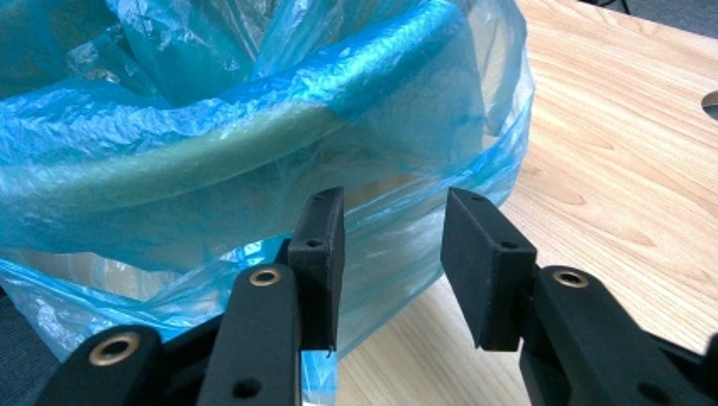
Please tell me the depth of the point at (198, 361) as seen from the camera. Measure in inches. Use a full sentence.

The point at (198, 361) lies at roughly 2.6 inches from the camera.

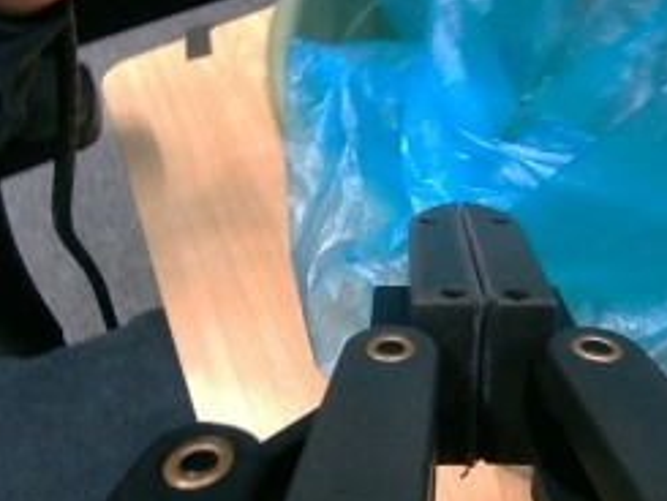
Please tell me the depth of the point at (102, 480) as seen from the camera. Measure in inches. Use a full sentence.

The point at (102, 480) lies at roughly 12.8 inches from the camera.

